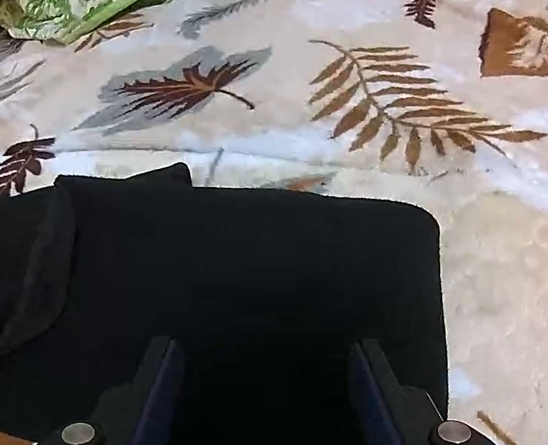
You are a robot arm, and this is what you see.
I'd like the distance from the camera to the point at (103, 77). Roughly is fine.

about 39 cm

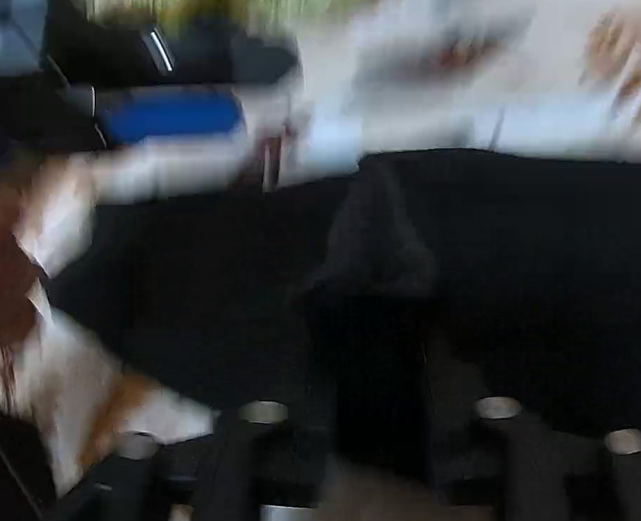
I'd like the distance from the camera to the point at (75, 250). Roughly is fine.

about 34 cm

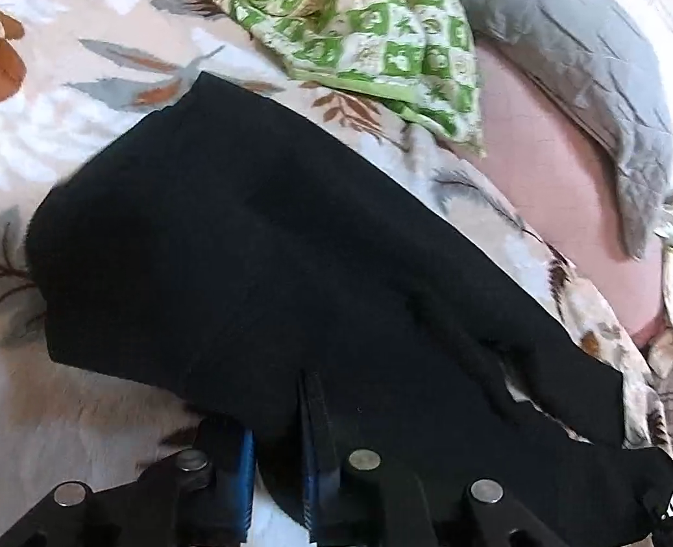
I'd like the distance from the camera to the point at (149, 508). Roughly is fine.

about 6 cm

